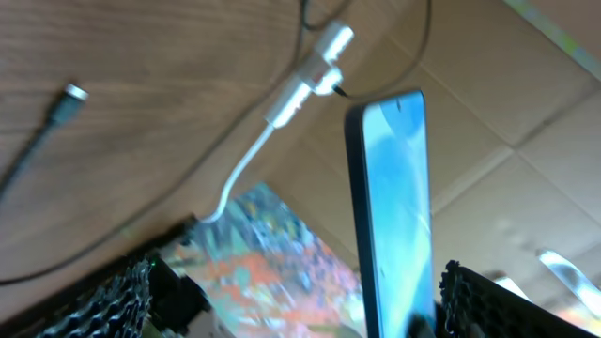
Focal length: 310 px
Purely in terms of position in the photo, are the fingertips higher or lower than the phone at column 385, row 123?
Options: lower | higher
lower
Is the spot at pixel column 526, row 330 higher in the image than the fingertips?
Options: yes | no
no
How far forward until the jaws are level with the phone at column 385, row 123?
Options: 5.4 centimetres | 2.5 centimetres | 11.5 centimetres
5.4 centimetres
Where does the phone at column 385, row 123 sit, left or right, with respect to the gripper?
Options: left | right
right
